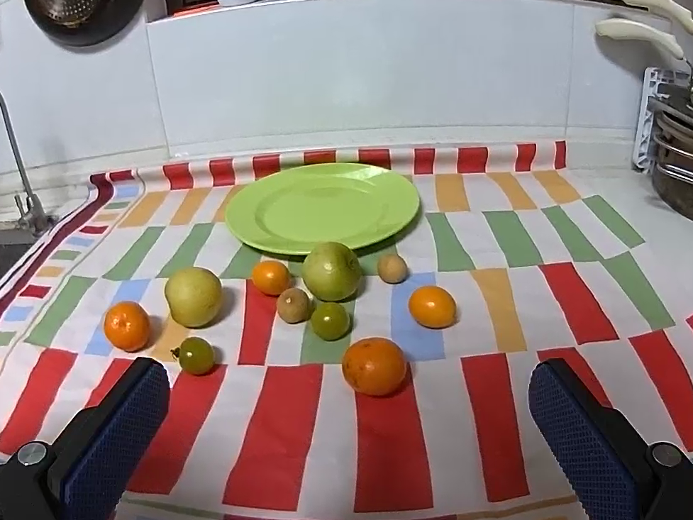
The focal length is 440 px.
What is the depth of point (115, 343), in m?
0.31
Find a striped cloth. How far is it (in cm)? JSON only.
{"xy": [301, 424], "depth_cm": 26.0}
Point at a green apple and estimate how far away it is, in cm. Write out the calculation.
Position in the image: (331, 272)
Edge pixels: (302, 272), (362, 272)
Size in pixels = 362 - 302 = 60 px
Real size ≈ 4.9 cm
Depth = focal length × real size / size in pixels = 440 × 4.9 / 60 = 35.9 cm
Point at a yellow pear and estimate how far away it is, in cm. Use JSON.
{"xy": [193, 296], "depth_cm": 32.8}
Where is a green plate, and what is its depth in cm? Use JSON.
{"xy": [323, 204], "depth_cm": 51.6}
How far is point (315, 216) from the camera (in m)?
0.49
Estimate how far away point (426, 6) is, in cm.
49.9
